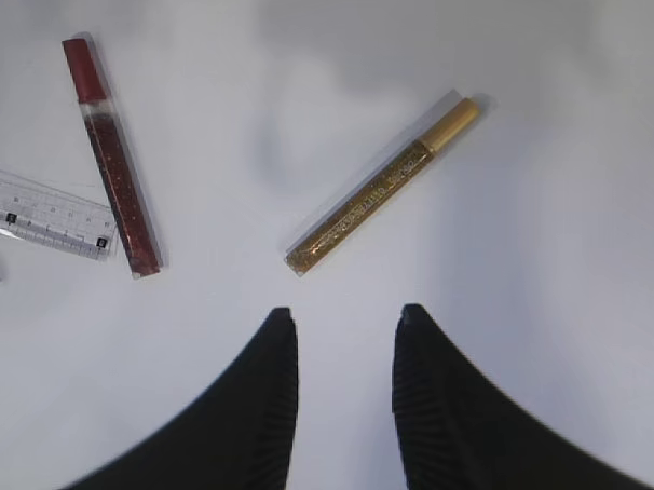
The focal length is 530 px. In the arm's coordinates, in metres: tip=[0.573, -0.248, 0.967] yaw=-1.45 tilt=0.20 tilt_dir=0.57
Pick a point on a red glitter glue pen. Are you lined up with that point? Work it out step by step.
Red glitter glue pen: pixel (99, 114)
Where the gripper would land: (363, 178)
Offset right in the image ≈ -0.142 m
Offset up in the image ≈ 0.033 m
Image right, in the arm's axes = (cos(yaw), sin(yaw)) = (cos(-1.45), sin(-1.45)) = (0.121, -0.993)
Image up, in the arm's axes = (-sin(yaw), cos(yaw)) = (0.993, 0.121)
Move = offset right * image right + offset up * image up = -0.142 * (0.121, -0.993) + 0.033 * (0.993, 0.121) = (0.016, 0.145) m
New position = tip + move = (0.573, -0.248) + (0.016, 0.145) = (0.589, -0.103) m
Length of the move = sqrt(0.016^2 + 0.145^2) = 0.146 m
Lined up (within 0.02 m)? 0.146 >= 0.02, so no
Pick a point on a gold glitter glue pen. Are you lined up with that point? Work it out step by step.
Gold glitter glue pen: pixel (406, 165)
Where the gripper would land: (363, 178)
Offset right in the image ≈ 0.022 m
Offset up in the image ≈ 0.008 m
Image right, in the arm's axes = (cos(yaw), sin(yaw)) = (cos(-1.45), sin(-1.45)) = (0.121, -0.993)
Image up, in the arm's axes = (-sin(yaw), cos(yaw)) = (0.993, 0.121)
Move = offset right * image right + offset up * image up = 0.022 * (0.121, -0.993) + 0.008 * (0.993, 0.121) = (0.011, -0.021) m
New position = tip + move = (0.573, -0.248) + (0.011, -0.021) = (0.584, -0.269) m
Length of the move = sqrt(0.011^2 + (-0.021)^2) = 0.024 m
Lined up (within 0.02 m)? 0.024 >= 0.02, so no
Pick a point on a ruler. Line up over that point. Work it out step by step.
Ruler: pixel (49, 217)
Where the gripper would land: (363, 178)
Offset right in the image ≈ -0.177 m
Offset up in the image ≈ -0.024 m
Image right, in the arm's axes = (cos(yaw), sin(yaw)) = (cos(-1.45), sin(-1.45)) = (0.121, -0.993)
Image up, in the arm's axes = (-sin(yaw), cos(yaw)) = (0.993, 0.121)
Move = offset right * image right + offset up * image up = -0.177 * (0.121, -0.993) + (-0.024) * (0.993, 0.121) = (-0.045, 0.173) m
New position = tip + move = (0.573, -0.248) + (-0.045, 0.173) = (0.528, -0.075) m
Length of the move = sqrt((-0.045)^2 + 0.173^2) = 0.179 m
Lined up already (within 0.02 m)? 0.179 >= 0.02, so no
